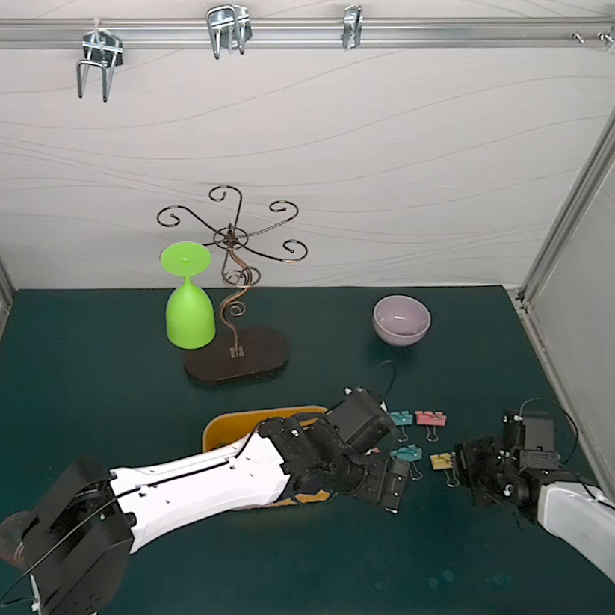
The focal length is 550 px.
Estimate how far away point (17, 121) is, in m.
0.954
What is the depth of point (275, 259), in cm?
83.4
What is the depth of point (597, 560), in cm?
54.7
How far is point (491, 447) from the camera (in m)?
0.841
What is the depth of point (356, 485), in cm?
70.6
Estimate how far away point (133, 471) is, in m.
0.497
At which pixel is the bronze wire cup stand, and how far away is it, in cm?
(238, 352), 110.9 cm
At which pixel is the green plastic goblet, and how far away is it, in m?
(190, 320), 0.885 m
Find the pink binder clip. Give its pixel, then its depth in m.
(431, 421), 1.007 m
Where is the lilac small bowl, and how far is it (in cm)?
(400, 320), 116.6 cm
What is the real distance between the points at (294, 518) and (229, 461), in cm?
43.2
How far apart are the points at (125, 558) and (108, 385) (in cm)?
71.8
